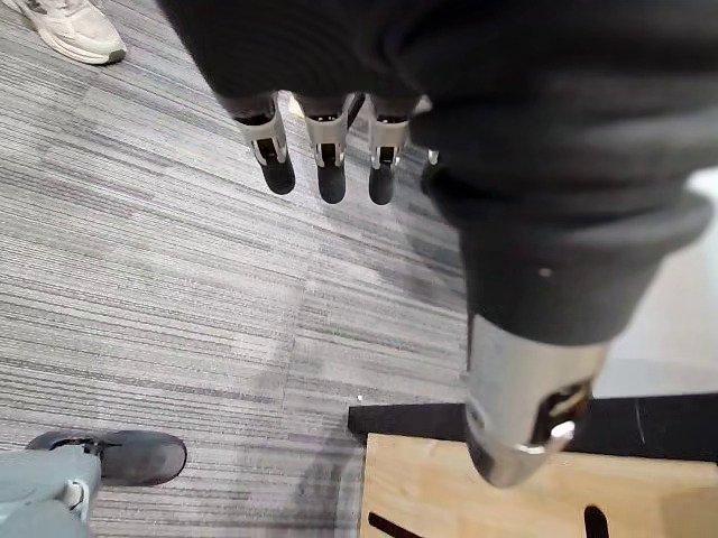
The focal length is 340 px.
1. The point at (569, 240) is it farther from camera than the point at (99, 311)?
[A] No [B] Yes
A
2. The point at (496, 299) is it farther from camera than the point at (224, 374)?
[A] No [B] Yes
A
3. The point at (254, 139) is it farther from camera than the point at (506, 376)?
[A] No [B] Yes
B
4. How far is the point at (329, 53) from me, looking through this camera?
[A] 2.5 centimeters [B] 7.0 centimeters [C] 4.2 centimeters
B
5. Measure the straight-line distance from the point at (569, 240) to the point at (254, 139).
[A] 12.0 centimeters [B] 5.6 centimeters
A
